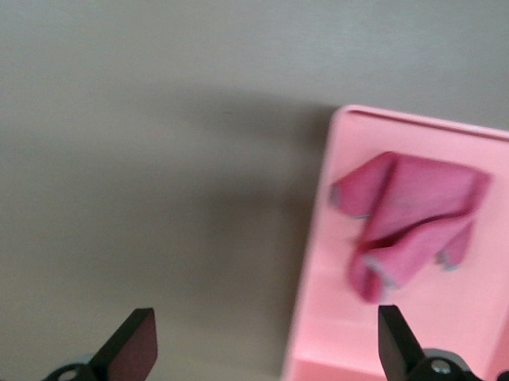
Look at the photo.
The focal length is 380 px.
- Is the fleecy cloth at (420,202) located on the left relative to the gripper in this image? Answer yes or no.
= no
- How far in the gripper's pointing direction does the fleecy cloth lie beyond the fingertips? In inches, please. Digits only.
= 8.1
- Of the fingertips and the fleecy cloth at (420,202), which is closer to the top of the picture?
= the fleecy cloth at (420,202)
